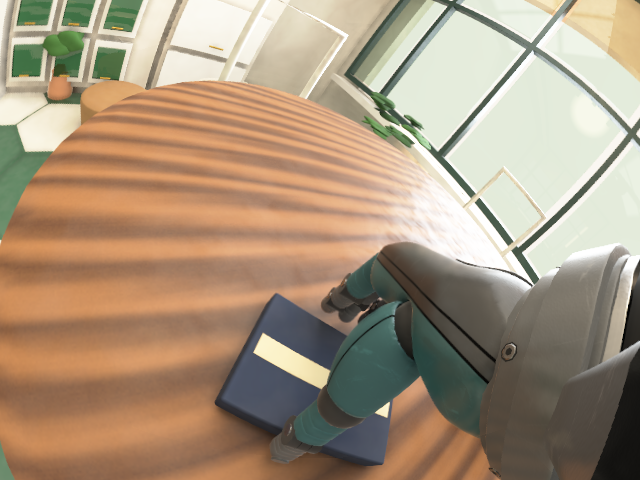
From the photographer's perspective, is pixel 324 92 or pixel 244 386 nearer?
pixel 244 386

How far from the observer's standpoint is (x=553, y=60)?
1248mm

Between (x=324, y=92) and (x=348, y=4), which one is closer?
(x=348, y=4)

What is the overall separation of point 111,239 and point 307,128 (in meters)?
0.420

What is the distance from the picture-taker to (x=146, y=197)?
0.203 m

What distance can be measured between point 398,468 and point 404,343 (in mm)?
171

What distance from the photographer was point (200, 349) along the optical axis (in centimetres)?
15.5

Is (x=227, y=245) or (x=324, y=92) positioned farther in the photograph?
(x=324, y=92)

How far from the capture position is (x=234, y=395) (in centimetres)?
13.2

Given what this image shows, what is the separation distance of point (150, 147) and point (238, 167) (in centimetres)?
10.4

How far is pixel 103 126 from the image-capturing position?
0.219 m

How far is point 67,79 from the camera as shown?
3.250 ft

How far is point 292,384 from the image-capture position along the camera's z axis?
156mm

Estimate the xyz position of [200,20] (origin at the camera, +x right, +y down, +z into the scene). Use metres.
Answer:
(-0.732, -1.344, 1.213)

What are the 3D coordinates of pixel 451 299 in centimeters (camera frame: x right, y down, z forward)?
(3.5, 1.6, 6.7)

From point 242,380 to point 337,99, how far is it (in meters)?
3.509

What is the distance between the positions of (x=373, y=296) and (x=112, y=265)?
18.7 cm

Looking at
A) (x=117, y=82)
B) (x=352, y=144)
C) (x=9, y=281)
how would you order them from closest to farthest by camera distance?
(x=9, y=281)
(x=352, y=144)
(x=117, y=82)

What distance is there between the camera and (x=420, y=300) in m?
0.078

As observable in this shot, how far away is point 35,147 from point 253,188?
148.0 centimetres

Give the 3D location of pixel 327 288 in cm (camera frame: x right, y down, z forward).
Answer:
(0.7, 4.5, 25.5)

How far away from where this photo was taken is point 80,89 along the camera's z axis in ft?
3.795

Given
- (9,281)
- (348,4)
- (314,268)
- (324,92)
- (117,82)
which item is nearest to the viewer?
(9,281)
